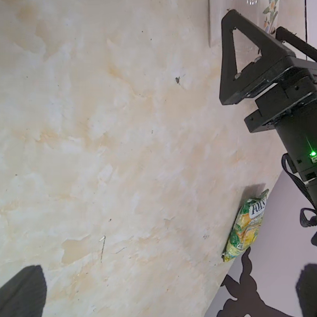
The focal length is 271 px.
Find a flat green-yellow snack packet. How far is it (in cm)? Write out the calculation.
Pixel: (247, 228)
Opposite edges: (234, 259), (257, 197)
Apparent size = sqrt((257 - 234)^2 + (259 - 197)^2) = 66 px
Actual size: about 14.3 cm
Distance = focal length * actual size / apparent size = 271 * 14.3 / 66 = 58.7 cm
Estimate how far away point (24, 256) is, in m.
0.228
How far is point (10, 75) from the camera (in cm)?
17.3
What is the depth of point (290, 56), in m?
0.199
